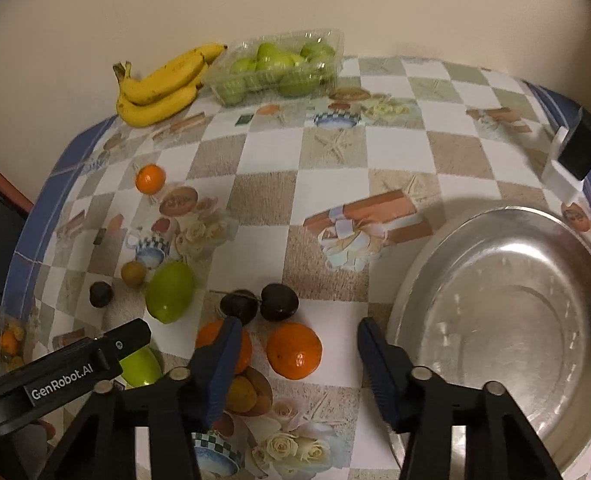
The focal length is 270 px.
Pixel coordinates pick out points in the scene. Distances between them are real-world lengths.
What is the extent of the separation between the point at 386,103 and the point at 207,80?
23.1 centimetres

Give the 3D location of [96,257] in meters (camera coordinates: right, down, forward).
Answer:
(-0.255, 0.019, 0.268)

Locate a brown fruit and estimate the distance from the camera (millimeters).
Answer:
[242, 395], 151 millimeters

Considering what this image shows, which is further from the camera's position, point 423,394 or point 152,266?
point 152,266

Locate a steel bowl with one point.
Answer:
[510,304]

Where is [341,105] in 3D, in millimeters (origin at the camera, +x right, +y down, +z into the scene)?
(55, -162, 286)

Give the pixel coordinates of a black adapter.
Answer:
[581, 143]

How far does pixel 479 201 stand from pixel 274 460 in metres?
0.272

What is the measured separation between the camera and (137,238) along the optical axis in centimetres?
26.2

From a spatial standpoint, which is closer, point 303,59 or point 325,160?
point 325,160

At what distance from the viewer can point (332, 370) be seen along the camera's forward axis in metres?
0.166

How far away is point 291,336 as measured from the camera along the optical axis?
155 mm

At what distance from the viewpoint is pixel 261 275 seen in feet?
0.689

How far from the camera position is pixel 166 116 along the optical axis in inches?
14.33

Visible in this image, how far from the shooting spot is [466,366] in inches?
5.61

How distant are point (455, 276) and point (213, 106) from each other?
15.15 inches

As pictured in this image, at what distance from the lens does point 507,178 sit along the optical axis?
0.201 metres

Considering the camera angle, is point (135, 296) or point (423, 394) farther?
point (135, 296)

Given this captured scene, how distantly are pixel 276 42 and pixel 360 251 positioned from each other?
1.165ft

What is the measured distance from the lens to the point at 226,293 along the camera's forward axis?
0.209 metres
